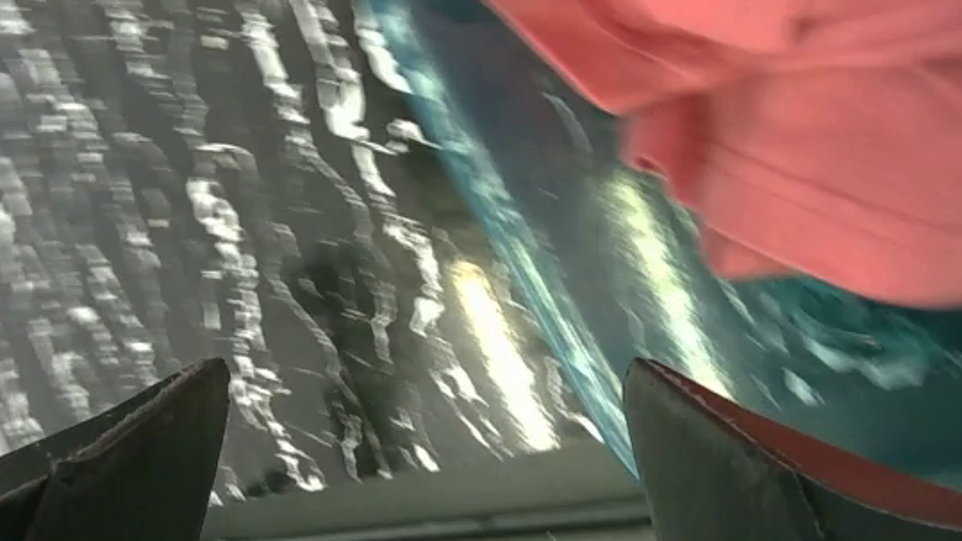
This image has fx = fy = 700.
Work out how far left or right the cloth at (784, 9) is from the claw. I need it in centimeters. 8.8 right
How deep is the cloth relative to the fingertips, in the gripper's pointing direction in centimeters? 7.8
